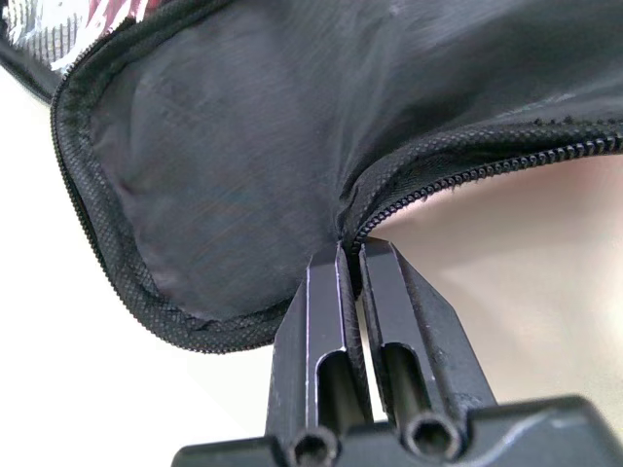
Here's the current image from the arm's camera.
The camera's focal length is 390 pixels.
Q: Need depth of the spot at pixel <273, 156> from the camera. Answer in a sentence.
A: The range from the camera to the spot at pixel <273, 156> is 122 mm.
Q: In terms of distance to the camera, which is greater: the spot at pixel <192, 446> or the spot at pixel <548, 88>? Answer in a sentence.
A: Of the pair the spot at pixel <192, 446> and the spot at pixel <548, 88>, the one farther out is the spot at pixel <548, 88>.
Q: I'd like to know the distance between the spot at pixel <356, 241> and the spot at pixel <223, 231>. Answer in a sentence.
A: A straight line from the spot at pixel <356, 241> to the spot at pixel <223, 231> would be 46 mm long.
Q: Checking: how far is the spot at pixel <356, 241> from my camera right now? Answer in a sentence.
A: The spot at pixel <356, 241> appears at a camera distance of 93 mm.
